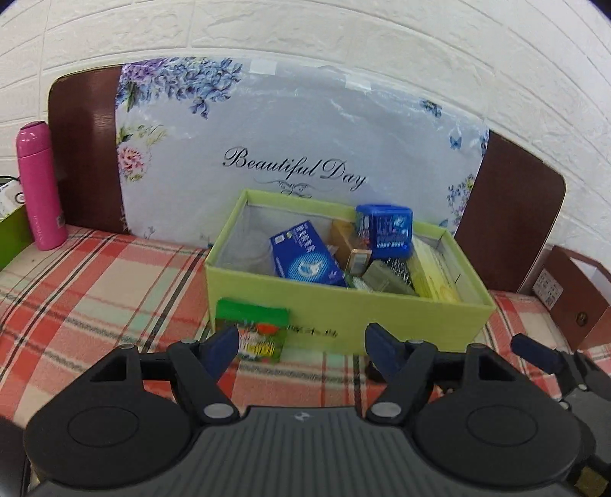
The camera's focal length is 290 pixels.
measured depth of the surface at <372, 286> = 0.284 meters
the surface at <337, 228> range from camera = 0.336 meters
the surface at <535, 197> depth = 0.327 meters
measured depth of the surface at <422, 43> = 0.248 meters
